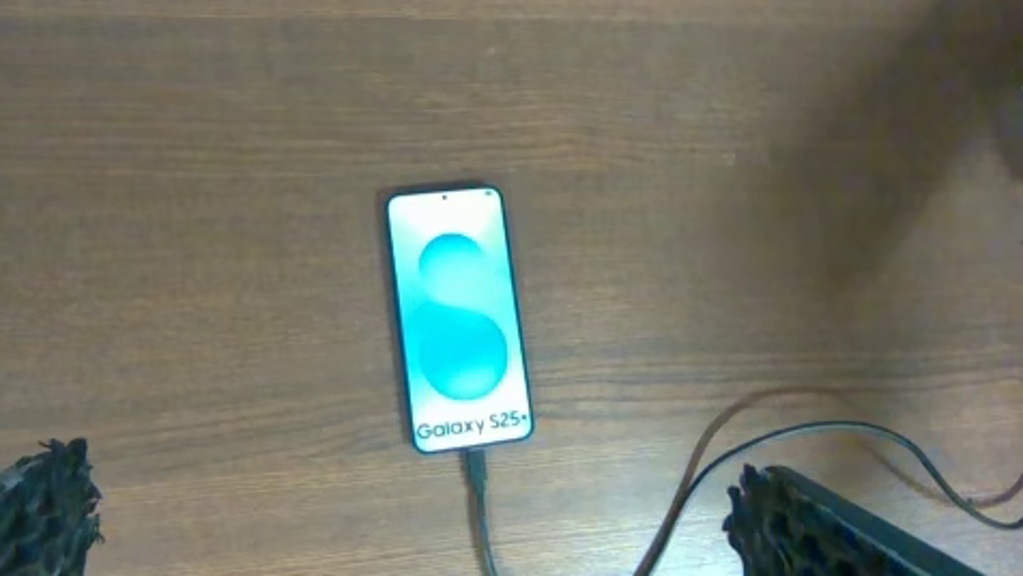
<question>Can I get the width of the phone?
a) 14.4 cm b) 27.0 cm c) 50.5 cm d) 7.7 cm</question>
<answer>d</answer>
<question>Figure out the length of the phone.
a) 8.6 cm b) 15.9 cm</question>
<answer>b</answer>
